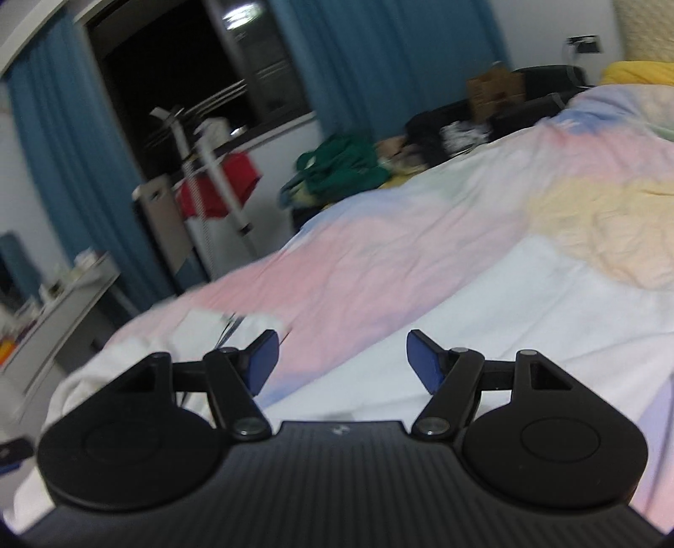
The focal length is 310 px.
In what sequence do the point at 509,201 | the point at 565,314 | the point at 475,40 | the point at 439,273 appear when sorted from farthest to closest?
the point at 475,40
the point at 509,201
the point at 439,273
the point at 565,314

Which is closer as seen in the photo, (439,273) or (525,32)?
(439,273)

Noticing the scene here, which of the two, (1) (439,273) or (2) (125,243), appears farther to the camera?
(2) (125,243)

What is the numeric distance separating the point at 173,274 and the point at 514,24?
89.20 inches

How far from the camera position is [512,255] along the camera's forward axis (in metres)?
0.383

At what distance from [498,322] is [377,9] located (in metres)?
1.849

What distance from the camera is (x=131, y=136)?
1.638m

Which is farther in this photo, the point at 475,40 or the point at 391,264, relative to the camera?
the point at 475,40

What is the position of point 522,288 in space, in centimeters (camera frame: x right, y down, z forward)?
(21.4, 2.8, 33.5)

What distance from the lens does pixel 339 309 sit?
43.6 centimetres

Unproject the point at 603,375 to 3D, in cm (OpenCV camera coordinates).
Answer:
(23.1, 9.9, 19.7)

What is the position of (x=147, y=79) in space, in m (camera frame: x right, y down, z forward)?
(-1.332, -1.253, 1.535)

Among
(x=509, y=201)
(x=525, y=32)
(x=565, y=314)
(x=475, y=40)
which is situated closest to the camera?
(x=565, y=314)

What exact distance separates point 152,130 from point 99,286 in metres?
1.165

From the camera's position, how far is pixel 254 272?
0.634 meters

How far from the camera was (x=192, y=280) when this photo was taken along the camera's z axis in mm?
1913

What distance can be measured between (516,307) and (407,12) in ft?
6.056

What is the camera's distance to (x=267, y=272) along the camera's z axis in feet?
2.007

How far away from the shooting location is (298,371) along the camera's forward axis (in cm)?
36.9

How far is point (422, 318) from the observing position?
0.352m

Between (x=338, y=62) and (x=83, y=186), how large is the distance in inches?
70.55

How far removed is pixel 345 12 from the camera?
133.1 cm

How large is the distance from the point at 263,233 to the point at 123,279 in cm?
106.6
